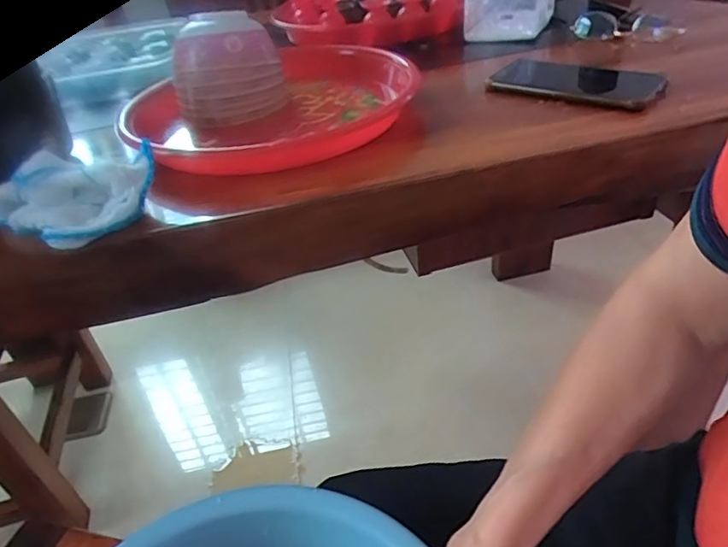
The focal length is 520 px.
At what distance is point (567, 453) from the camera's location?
0.318m

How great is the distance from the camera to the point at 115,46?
78.3cm

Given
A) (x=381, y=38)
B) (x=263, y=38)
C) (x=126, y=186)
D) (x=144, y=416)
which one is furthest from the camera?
(x=144, y=416)

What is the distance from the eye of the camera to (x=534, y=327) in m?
1.395

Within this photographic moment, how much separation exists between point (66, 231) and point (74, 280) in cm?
3.9

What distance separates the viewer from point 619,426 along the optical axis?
0.324 meters

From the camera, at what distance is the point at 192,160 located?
430 mm

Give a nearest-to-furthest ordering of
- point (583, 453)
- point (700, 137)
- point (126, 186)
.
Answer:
point (583, 453), point (126, 186), point (700, 137)

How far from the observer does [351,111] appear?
53.8 cm

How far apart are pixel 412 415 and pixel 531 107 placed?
0.919 metres

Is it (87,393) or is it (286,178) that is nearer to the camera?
(286,178)

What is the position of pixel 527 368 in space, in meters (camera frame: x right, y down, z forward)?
(0.421, 0.245, 1.347)

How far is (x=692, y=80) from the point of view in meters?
0.499

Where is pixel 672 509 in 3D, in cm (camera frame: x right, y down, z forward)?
(20.4, 15.6, 34.5)

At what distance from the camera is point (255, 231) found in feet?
1.322

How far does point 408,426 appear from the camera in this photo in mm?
1257

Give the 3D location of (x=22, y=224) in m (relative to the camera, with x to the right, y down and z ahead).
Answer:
(-0.257, -0.037, 0.393)

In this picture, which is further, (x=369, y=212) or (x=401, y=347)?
(x=401, y=347)

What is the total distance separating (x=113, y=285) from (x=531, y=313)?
1184 millimetres

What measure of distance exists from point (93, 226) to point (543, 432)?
0.344 metres

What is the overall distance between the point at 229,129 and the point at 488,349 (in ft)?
3.257

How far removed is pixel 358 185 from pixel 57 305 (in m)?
0.250

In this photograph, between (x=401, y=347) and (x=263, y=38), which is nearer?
(x=263, y=38)
